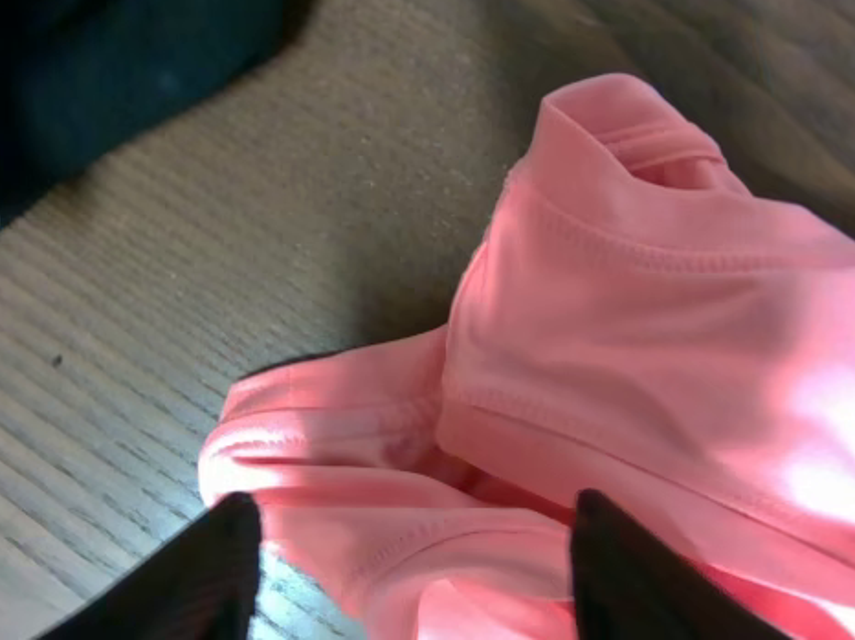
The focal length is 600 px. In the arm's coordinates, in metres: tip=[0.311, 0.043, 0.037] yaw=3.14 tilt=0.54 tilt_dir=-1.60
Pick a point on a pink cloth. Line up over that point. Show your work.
Pink cloth: pixel (707, 364)
Going straight down, the gripper lands at: (398, 473)
Offset right in the picture ~ 0.069 m
Offset up in the picture ~ 0.025 m
Picture right, in the arm's axes = (cos(yaw), sin(yaw)) = (cos(3.14), sin(3.14)) = (-1.000, 0.002)
Picture up, in the arm's axes = (-sin(yaw), cos(yaw)) = (-0.002, -1.000)
Move = offset right * picture right + offset up * picture up = 0.069 * (-1.000, 0.002) + 0.025 * (-0.002, -1.000) = (-0.069, -0.025) m
Target = tip + move = (0.311, 0.043) + (-0.069, -0.025) = (0.242, 0.018) m
Distance to move = sqrt((-0.069)**2 + (-0.025)**2) = 0.073 m
Lined up before the move (within 0.02 m)? 0.073 >= 0.02, so no
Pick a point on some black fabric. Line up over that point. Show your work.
Black fabric: pixel (99, 54)
Going straight down, the gripper lands at: (398, 473)
Offset right in the picture ~ -0.062 m
Offset up in the picture ~ 0.088 m
Picture right, in the arm's axes = (cos(yaw), sin(yaw)) = (cos(3.14), sin(3.14)) = (-1.000, 0.002)
Picture up, in the arm's axes = (-sin(yaw), cos(yaw)) = (-0.002, -1.000)
Move = offset right * picture right + offset up * picture up = -0.062 * (-1.000, 0.002) + 0.088 * (-0.002, -1.000) = (0.062, -0.088) m
Target = tip + move = (0.311, 0.043) + (0.062, -0.088) = (0.373, -0.045) m
Distance to move = sqrt(0.062**2 + (-0.088)**2) = 0.108 m
Lined up before the move (within 0.02 m)? 0.108 >= 0.02, so no
